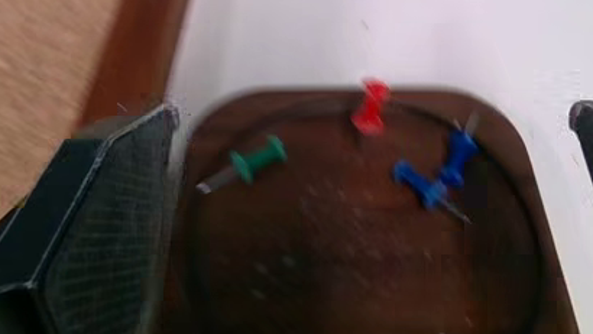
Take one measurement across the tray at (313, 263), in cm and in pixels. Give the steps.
True size ~ 9.4 cm
Opposite edges: (168, 263), (559, 263)
Size in the image = 559 - 168 = 391 px
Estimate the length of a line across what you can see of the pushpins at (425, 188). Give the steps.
True size ~ 2.2 cm
Opposite edges: (397, 162), (461, 220)
Size in the image = sqrt((461 - 397)**2 + (220 - 162)**2) = 86 px
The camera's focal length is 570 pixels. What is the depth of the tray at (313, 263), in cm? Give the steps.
Distance = focal length * true size / size in the image = 570 * 9.4 / 391 = 13.7 cm
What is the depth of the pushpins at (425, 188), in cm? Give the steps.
Distance = focal length * true size / size in the image = 570 * 2.2 / 86 = 14.6 cm
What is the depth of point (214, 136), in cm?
15.6
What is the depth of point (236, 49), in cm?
18.7
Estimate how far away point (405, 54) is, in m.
0.19
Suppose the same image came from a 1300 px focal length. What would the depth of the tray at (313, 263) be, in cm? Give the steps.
Distance = focal length * true size / size in the image = 1300 * 9.4 / 391 = 31.3 cm
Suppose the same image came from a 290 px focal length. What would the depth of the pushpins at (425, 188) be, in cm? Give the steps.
Distance = focal length * true size / size in the image = 290 * 2.2 / 86 = 7.4 cm
